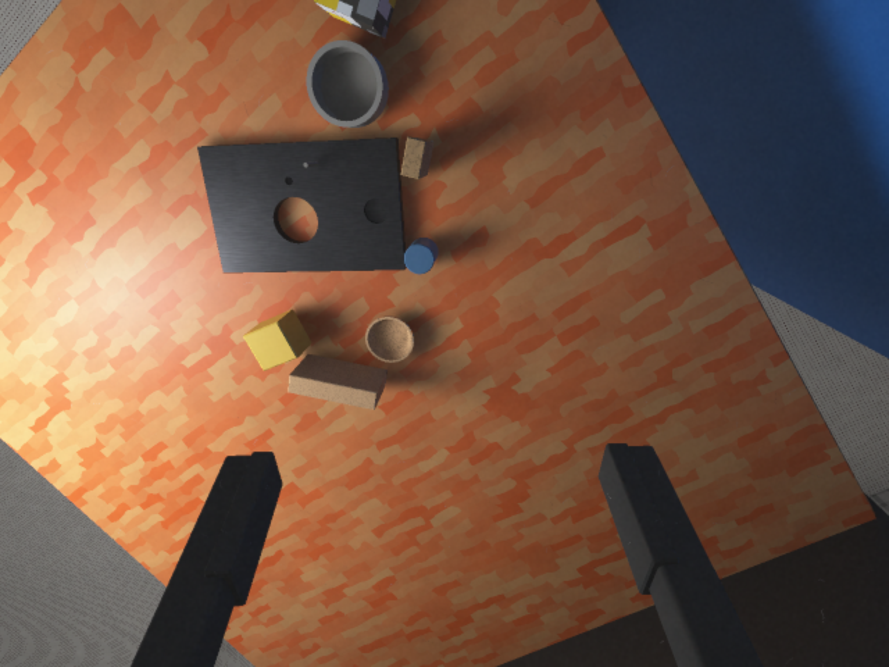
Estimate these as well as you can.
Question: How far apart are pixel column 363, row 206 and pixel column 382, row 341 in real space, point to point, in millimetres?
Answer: 147 mm

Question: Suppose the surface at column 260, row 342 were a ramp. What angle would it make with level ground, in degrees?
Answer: 0 degrees

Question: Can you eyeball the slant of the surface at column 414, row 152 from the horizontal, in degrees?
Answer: 1 degree

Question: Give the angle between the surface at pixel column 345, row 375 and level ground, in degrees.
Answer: 90 degrees

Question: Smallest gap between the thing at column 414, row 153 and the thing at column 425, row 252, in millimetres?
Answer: 61 mm

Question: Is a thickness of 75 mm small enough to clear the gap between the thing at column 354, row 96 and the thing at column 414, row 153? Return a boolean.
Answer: false

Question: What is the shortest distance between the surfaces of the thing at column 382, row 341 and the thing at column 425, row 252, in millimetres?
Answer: 59 mm

